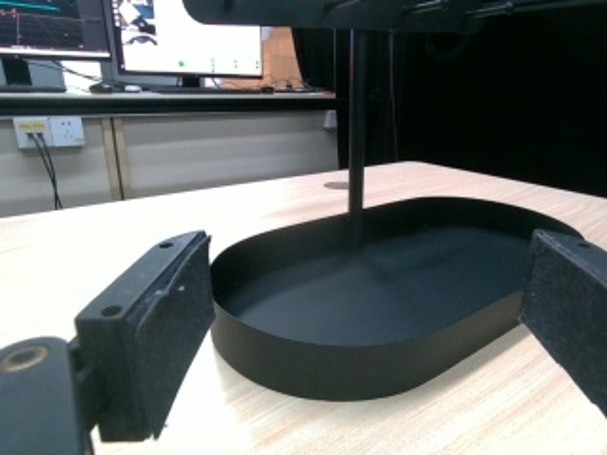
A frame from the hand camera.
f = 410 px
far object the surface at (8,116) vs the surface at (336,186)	The surface at (8,116).
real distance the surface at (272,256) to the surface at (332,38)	162 cm.
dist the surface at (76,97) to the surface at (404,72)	102 cm.
